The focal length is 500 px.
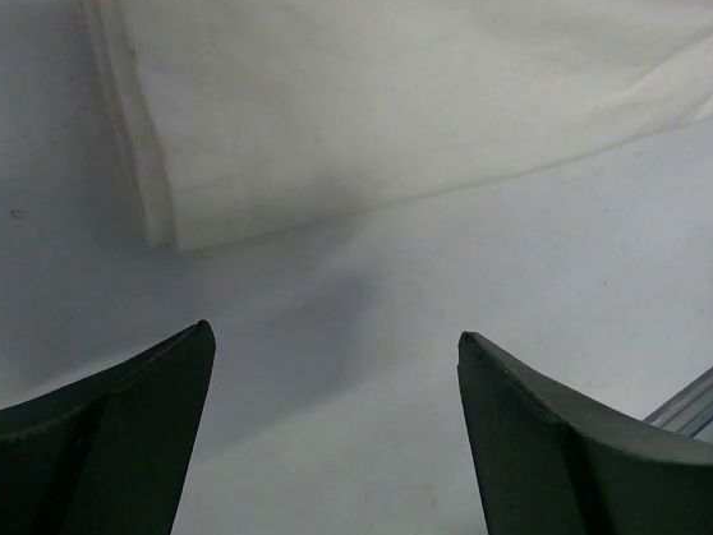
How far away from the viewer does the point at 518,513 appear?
94 millimetres

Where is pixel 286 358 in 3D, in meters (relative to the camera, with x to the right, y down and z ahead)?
(-0.028, 0.036, 0.197)

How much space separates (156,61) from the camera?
0.452 ft

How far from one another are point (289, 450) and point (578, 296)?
187mm

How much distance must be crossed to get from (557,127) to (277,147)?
5.27 inches

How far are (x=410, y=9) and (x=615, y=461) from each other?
0.518ft

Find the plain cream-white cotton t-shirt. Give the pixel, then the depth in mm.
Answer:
(394, 86), 178 mm

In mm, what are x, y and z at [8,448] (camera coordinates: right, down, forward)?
(-44, 23, 62)

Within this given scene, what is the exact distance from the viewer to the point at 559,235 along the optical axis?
260 mm

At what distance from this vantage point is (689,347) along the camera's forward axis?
1.329ft

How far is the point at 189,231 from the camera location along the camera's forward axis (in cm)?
15.9

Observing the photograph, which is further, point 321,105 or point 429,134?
point 429,134

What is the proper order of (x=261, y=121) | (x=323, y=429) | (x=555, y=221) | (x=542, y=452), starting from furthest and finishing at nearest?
(x=555, y=221) → (x=323, y=429) → (x=261, y=121) → (x=542, y=452)

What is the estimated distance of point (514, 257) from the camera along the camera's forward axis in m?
0.247

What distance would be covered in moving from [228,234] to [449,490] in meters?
0.214

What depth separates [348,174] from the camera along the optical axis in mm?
181

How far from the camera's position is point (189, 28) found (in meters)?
0.139

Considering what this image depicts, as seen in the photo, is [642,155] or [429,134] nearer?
[429,134]
